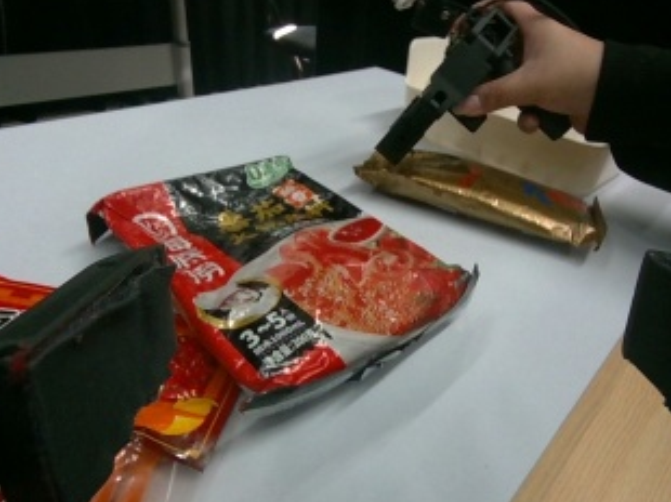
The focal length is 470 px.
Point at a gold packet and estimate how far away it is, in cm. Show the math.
Position in the image: (455, 185)
Opposite edges: (369, 160), (604, 227)
Size in pixels = sqrt((604 - 369)^2 + (227 - 160)^2) = 244 px
True size: about 18.4 cm
Depth = focal length * true size / size in pixels = 470 * 18.4 / 244 = 35.4 cm
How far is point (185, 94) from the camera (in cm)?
186.9
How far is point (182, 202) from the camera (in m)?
0.303
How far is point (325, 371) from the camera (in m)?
0.181
